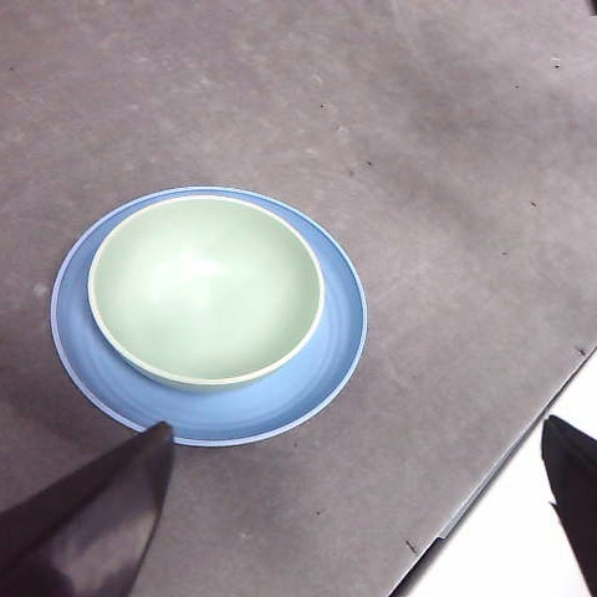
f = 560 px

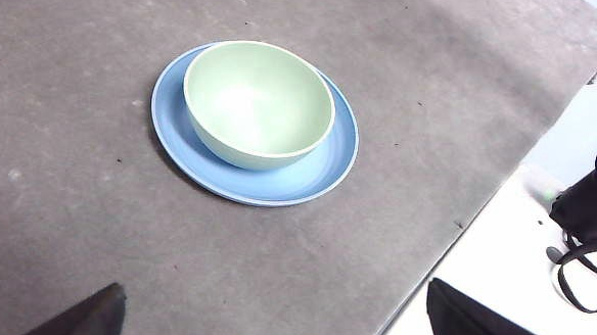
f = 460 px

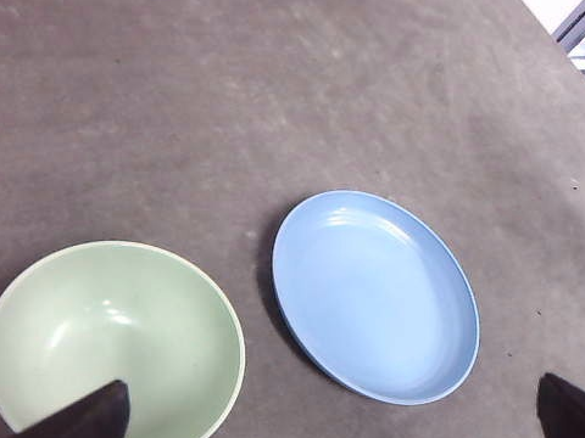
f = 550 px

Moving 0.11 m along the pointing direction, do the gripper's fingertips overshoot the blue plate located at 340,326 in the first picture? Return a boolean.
false
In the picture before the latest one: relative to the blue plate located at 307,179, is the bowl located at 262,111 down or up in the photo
up
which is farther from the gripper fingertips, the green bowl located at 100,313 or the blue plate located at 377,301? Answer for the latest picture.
the blue plate
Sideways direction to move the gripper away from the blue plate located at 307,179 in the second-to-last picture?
left
